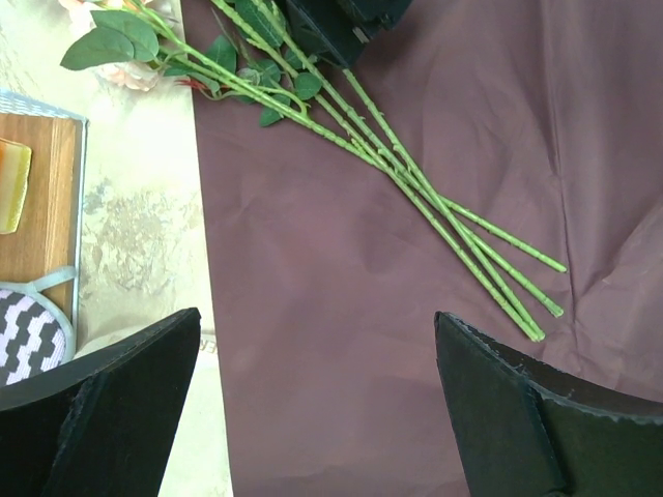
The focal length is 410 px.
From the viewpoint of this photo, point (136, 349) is 10.2 cm away.
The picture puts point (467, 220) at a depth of 30.5 cm.
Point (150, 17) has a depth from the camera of 28.4 cm.
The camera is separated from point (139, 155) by 33.0 cm.
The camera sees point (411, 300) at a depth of 31.4 cm.
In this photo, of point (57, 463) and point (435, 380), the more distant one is point (435, 380).
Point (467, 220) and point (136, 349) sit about 25.7 cm from each other.
